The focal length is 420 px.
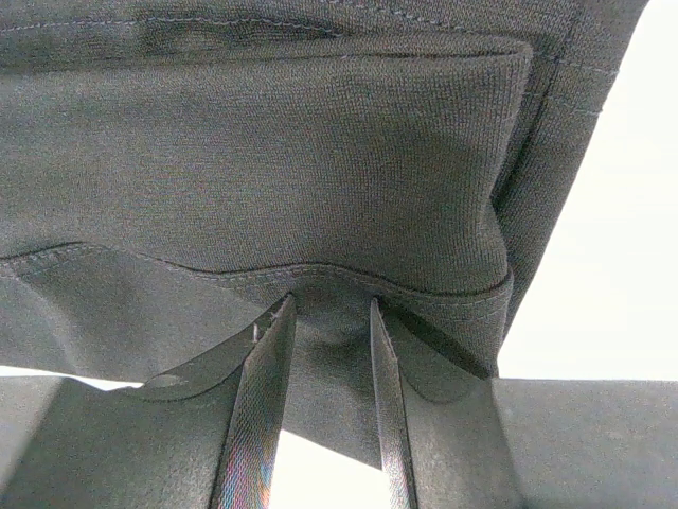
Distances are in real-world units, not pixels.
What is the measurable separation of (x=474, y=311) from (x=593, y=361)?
54 mm

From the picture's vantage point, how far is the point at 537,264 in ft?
0.37

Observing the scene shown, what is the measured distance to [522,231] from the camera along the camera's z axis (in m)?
0.11

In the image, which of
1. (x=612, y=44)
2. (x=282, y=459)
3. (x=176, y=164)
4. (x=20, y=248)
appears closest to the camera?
(x=612, y=44)

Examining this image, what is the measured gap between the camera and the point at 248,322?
150mm

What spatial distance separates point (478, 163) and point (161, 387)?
7.9 cm

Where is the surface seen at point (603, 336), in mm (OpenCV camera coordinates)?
(79, 27, 128)

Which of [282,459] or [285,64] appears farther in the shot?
[282,459]

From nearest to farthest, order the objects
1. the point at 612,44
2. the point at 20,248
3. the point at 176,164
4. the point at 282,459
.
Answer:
the point at 612,44 < the point at 176,164 < the point at 20,248 < the point at 282,459

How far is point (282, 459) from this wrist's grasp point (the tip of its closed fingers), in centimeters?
14.7

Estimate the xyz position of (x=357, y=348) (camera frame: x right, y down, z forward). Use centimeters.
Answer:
(0.3, 3.4, 14.4)

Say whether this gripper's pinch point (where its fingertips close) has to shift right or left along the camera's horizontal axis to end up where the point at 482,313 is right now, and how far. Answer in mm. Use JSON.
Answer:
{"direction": "right", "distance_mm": 43}

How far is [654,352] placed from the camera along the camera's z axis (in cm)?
12.6

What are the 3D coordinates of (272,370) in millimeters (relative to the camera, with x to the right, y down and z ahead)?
(-20, 32, 112)

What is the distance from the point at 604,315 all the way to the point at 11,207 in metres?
0.20

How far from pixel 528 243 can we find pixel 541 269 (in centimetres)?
1.5

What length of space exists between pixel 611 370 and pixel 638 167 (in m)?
0.07

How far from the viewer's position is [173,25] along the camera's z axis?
0.10 metres

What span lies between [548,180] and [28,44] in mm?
144

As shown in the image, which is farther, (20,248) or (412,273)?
(20,248)

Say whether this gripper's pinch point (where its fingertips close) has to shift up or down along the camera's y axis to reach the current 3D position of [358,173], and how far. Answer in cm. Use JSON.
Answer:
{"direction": "up", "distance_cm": 3.9}

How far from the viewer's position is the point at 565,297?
12.4 centimetres

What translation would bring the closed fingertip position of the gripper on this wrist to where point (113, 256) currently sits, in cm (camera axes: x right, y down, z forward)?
(-8.1, -1.7, 0.3)

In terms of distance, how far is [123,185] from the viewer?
12.4 centimetres

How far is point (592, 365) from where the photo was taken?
13.6 cm

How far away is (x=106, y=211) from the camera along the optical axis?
0.13 metres

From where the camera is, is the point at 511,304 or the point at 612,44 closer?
the point at 612,44
